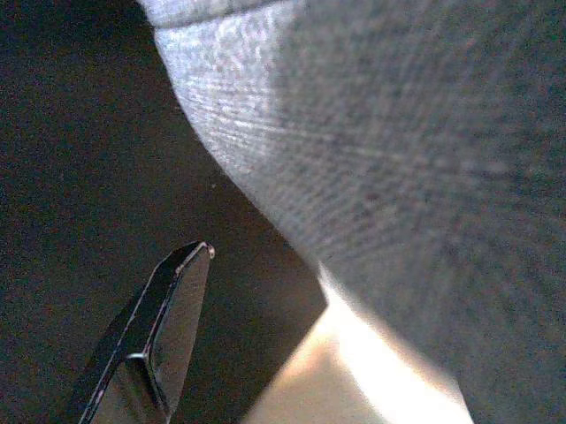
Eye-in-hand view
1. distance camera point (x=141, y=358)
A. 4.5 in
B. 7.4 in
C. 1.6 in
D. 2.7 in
D.
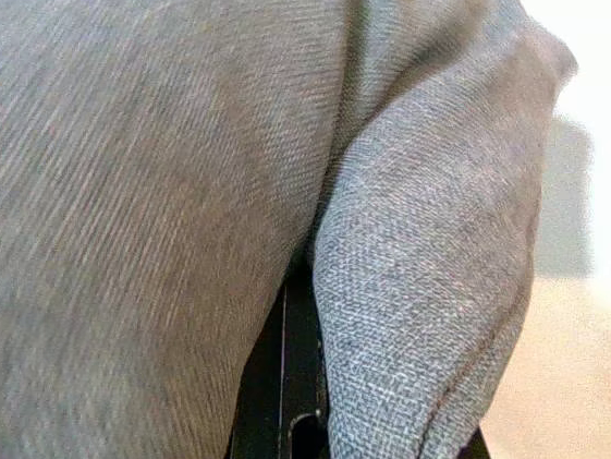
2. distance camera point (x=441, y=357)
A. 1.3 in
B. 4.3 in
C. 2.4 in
C.
